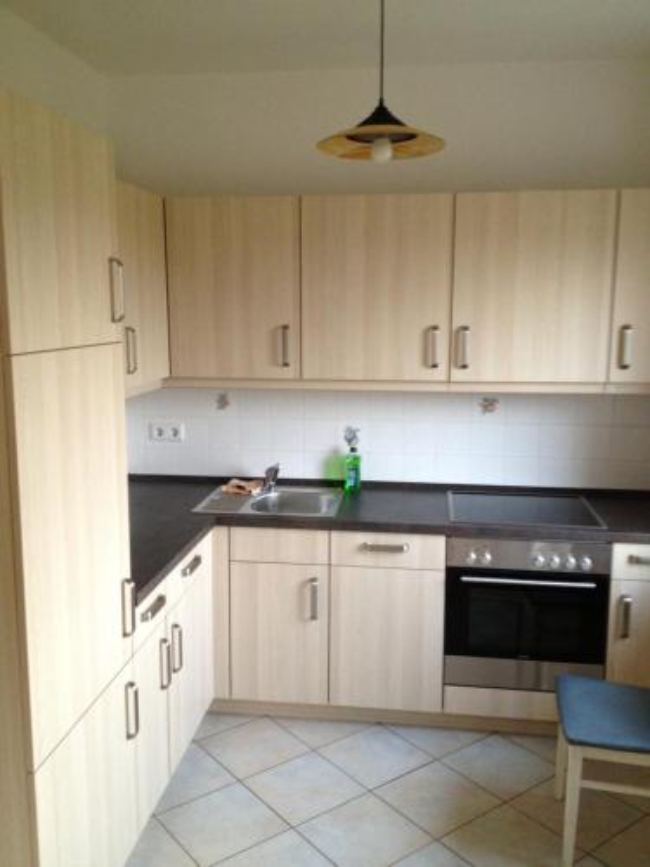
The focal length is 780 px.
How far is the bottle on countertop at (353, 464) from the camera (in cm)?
350.8
